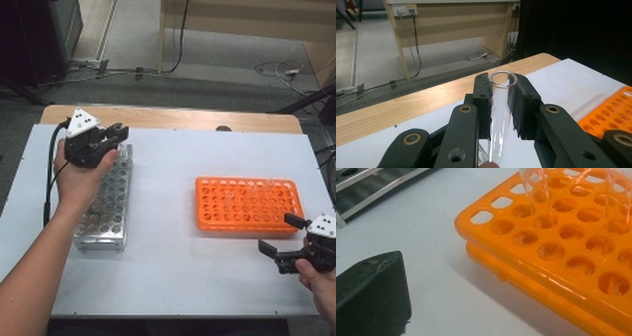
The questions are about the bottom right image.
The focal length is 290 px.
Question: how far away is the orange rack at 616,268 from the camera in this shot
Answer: 15.5 cm, roughly.

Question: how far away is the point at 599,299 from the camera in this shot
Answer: 14.5 cm, roughly.

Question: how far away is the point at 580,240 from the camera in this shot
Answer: 17.9 cm, roughly.

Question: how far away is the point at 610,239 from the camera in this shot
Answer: 17.4 cm, roughly.

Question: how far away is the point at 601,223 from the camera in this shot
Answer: 18.6 cm, roughly.

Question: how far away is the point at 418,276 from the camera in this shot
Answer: 26.0 cm, roughly.

